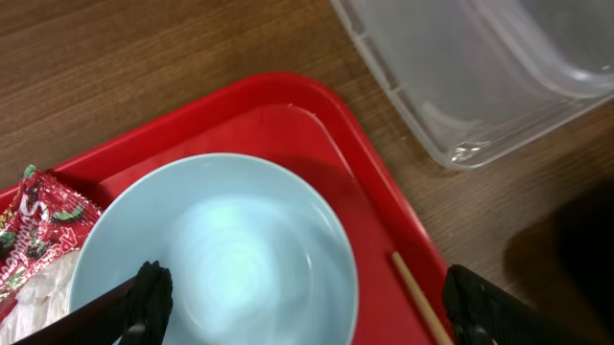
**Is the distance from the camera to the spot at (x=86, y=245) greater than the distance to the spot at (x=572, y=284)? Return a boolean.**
False

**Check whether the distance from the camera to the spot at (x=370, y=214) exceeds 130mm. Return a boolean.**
True

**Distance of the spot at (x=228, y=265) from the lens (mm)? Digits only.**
179

